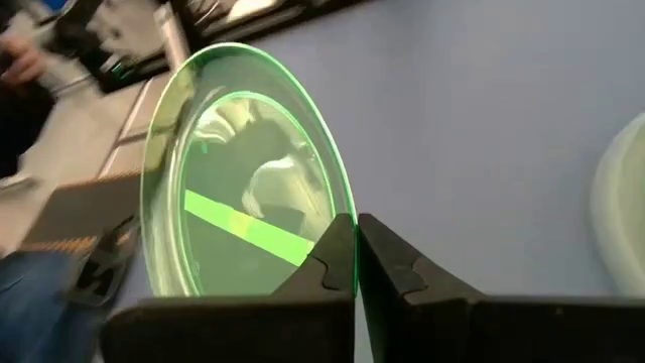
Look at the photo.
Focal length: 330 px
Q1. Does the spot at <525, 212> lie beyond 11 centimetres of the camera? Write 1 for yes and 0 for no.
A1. 1

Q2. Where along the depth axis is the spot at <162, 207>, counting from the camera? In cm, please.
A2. It's about 17.6 centimetres away.

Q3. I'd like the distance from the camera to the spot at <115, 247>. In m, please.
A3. 0.413 metres from the camera.

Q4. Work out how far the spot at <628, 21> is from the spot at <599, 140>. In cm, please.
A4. Straight line: 13.8 centimetres.

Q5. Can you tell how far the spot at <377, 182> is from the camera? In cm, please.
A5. Estimated at 31.2 centimetres.

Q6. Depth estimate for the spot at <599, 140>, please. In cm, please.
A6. I'd say 25.2 centimetres.

